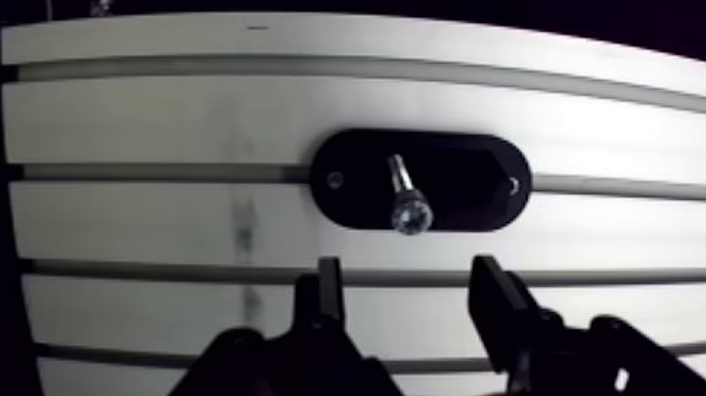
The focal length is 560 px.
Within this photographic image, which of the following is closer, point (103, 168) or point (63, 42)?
point (63, 42)

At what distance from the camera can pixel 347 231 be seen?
0.860 ft

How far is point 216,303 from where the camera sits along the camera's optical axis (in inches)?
10.41

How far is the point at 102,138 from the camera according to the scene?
24.2 cm

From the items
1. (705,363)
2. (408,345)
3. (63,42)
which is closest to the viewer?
(63,42)

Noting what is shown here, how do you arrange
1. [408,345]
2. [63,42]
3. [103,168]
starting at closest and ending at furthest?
[63,42]
[103,168]
[408,345]

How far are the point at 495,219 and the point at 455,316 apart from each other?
0.186 feet

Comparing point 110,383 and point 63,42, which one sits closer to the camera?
point 63,42

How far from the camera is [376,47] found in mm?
246

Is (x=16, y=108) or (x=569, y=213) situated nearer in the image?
(x=16, y=108)

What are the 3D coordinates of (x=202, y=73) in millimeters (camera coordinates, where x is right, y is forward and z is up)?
(-69, 246, 58)

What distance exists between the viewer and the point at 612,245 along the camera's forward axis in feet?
0.907

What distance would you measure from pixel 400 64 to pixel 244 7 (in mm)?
76

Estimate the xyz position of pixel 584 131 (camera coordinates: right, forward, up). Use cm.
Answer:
(11.7, 26.3, 3.4)

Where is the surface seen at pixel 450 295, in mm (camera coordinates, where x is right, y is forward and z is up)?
(49, 274, -48)

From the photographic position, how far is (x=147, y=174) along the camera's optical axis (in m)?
0.253

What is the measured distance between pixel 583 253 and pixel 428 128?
108 millimetres

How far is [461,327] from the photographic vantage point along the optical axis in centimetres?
27.8

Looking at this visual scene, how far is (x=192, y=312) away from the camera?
0.868 feet

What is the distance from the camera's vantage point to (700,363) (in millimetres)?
304

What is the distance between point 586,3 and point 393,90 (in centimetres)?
11.1

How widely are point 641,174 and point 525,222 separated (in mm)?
73

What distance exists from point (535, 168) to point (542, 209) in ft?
0.069
